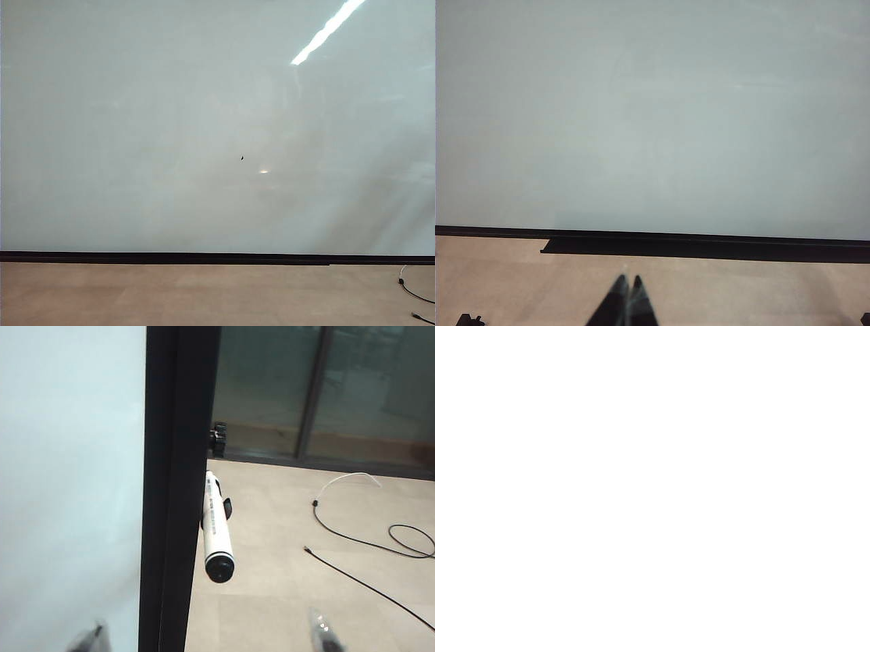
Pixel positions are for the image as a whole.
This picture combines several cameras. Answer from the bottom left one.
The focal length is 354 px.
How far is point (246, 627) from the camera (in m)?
1.166
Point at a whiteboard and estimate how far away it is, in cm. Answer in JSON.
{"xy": [68, 480], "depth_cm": 21.2}
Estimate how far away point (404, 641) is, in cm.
122.0
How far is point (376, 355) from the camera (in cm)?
206.7
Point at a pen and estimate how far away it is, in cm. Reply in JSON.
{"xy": [215, 530], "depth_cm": 20.4}
